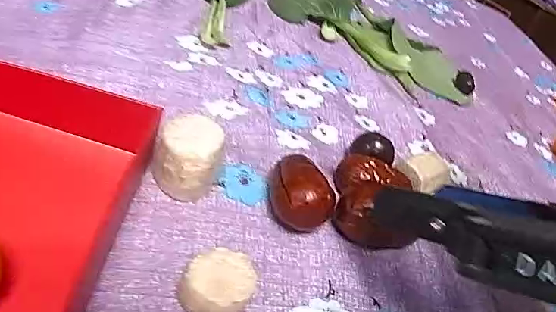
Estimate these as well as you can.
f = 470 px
Distance of the brown date at <298, 191> from the lens? Reply in plain English.
0.220 metres from the camera.
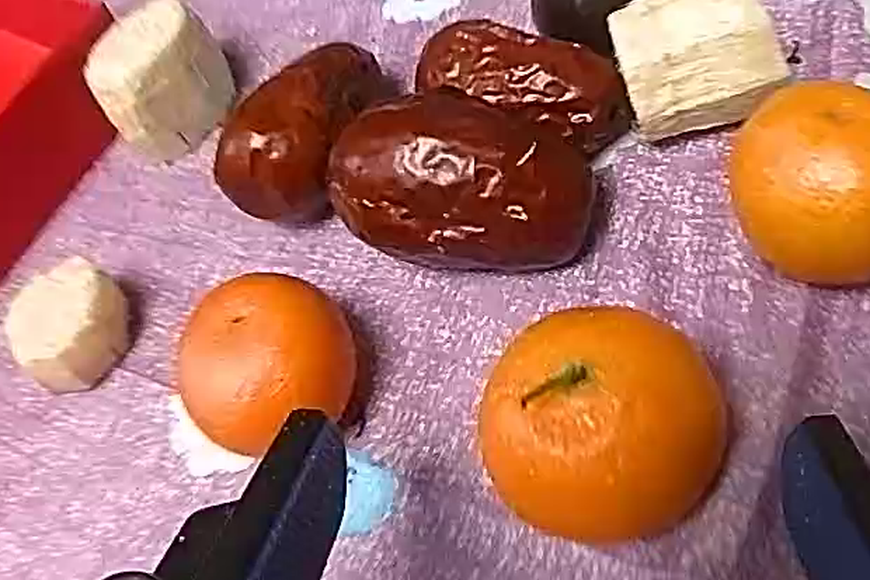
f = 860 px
Distance of the orange at <599, 409> from the lens? Reply in plain English.
0.114 metres from the camera.
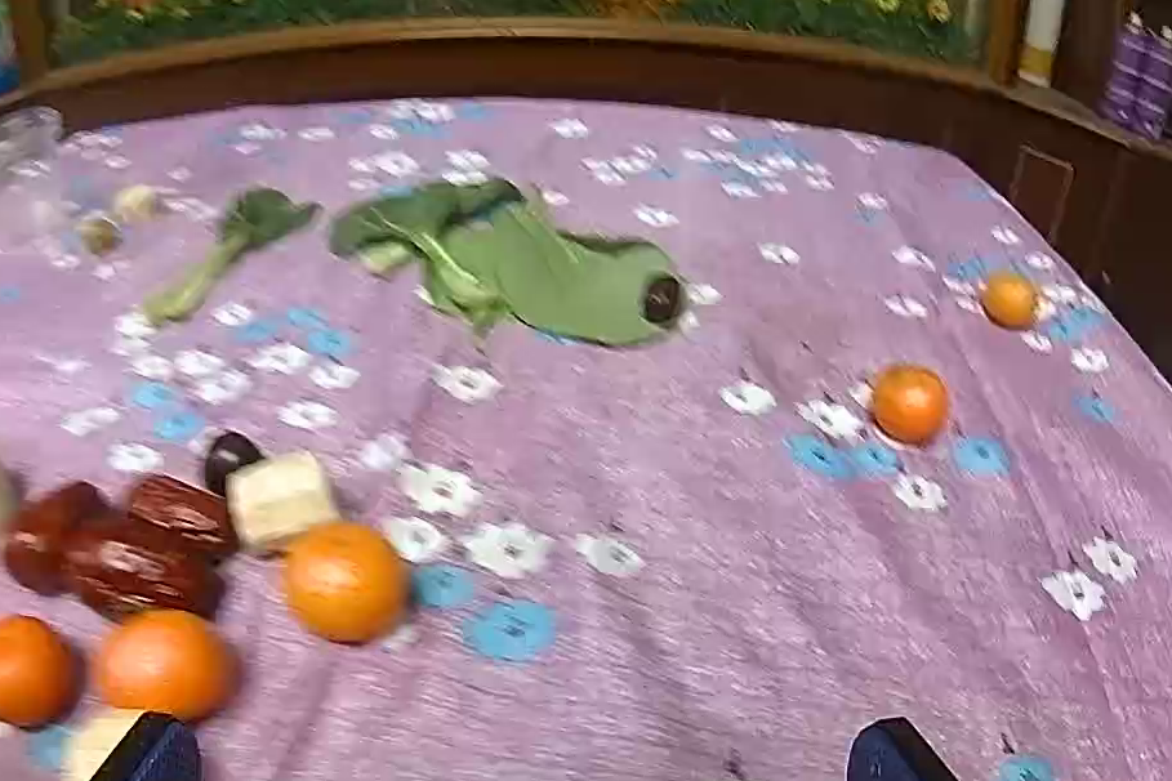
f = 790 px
Distance of the small orange at <344, 578> from the lens? Reply in plain English.
0.212 metres from the camera.
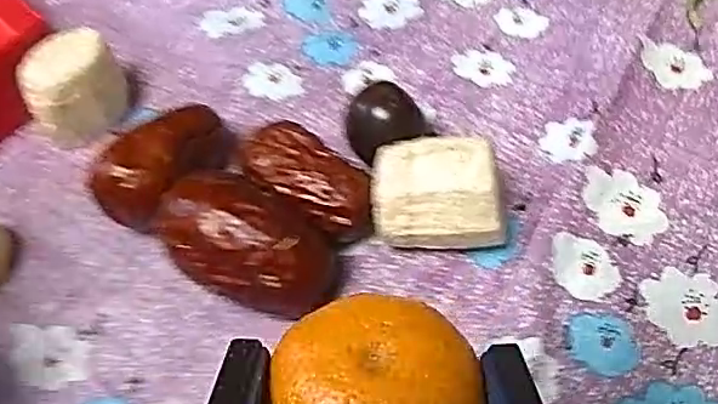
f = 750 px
Distance of the pale cut block at <436, 188> from the lens? Reply in plain English.
0.188 metres from the camera.
